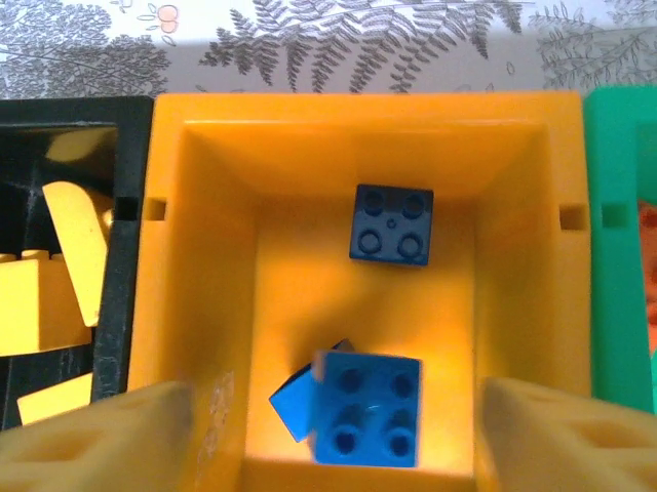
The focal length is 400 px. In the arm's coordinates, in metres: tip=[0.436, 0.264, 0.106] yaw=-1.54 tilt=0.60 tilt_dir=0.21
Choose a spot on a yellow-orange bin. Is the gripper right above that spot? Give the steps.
Yellow-orange bin: pixel (249, 282)
Spot straight below the gripper: (350, 370)
Gap right in the picture ≈ -0.046 m
Gap up in the picture ≈ 0.032 m
Picture right, in the arm's axes = (cos(yaw), sin(yaw)) = (cos(-1.54), sin(-1.54)) = (0.031, -1.000)
Picture up, in the arm's axes = (-sin(yaw), cos(yaw)) = (1.000, 0.031)
Move = gap right × picture right + gap up × picture up = -0.046 × (0.031, -1.000) + 0.032 × (1.000, 0.031) = (0.031, 0.047) m
New position = tip + move = (0.436, 0.264) + (0.031, 0.047) = (0.467, 0.311) m
Length of the move = √(0.031² + 0.047²) = 0.056 m
Lined up (within 0.02 m)? 0.056 ≥ 0.02, so no
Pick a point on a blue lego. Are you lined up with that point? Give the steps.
Blue lego: pixel (391, 230)
Spot straight below the gripper: (350, 370)
Gap right in the picture ≈ 0.016 m
Gap up in the picture ≈ 0.051 m
Picture right, in the arm's axes = (cos(yaw), sin(yaw)) = (cos(-1.54), sin(-1.54)) = (0.031, -1.000)
Picture up, in the arm's axes = (-sin(yaw), cos(yaw)) = (1.000, 0.031)
Move = gap right × picture right + gap up × picture up = 0.016 × (0.031, -1.000) + 0.051 × (1.000, 0.031) = (0.051, -0.014) m
New position = tip + move = (0.436, 0.264) + (0.051, -0.014) = (0.487, 0.250) m
Length of the move = √(0.051² + (-0.014)²) = 0.053 m
Lined up (within 0.02 m)? 0.053 ≥ 0.02, so no
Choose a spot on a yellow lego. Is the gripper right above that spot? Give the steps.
Yellow lego: pixel (39, 312)
Spot straight below the gripper: (350, 370)
Gap right in the picture ≈ -0.128 m
Gap up in the picture ≈ 0.021 m
Picture right, in the arm's axes = (cos(yaw), sin(yaw)) = (cos(-1.54), sin(-1.54)) = (0.031, -1.000)
Picture up, in the arm's axes = (-sin(yaw), cos(yaw)) = (1.000, 0.031)
Move = gap right × picture right + gap up × picture up = -0.128 × (0.031, -1.000) + 0.021 × (1.000, 0.031) = (0.017, 0.129) m
New position = tip + move = (0.436, 0.264) + (0.017, 0.129) = (0.453, 0.393) m
Length of the move = √(0.017² + 0.129²) = 0.130 m
Lined up (within 0.02 m)? 0.130 ≥ 0.02, so no
